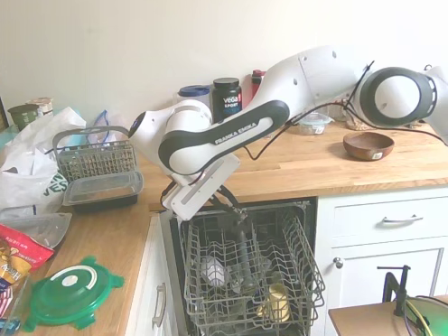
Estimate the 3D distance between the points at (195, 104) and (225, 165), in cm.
18.7
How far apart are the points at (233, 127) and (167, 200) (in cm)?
30.0
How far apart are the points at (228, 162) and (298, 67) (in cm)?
31.0
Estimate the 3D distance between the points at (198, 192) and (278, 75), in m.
0.353
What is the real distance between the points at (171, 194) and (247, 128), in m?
0.298
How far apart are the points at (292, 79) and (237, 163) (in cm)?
29.5
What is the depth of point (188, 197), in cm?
85.9
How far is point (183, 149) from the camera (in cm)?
66.3
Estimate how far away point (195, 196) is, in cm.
86.3
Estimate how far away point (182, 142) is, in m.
0.664
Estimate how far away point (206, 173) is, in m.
0.860
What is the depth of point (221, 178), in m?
0.877
